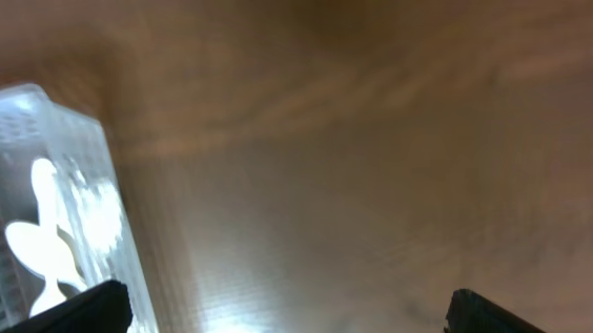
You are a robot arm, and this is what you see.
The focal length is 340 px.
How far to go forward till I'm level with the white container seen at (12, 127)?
Approximately 0.187 m.
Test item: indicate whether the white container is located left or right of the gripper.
Going by the photo, left.
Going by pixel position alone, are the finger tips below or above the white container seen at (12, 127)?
The finger tips appear below the white container seen at (12, 127) in the picture.
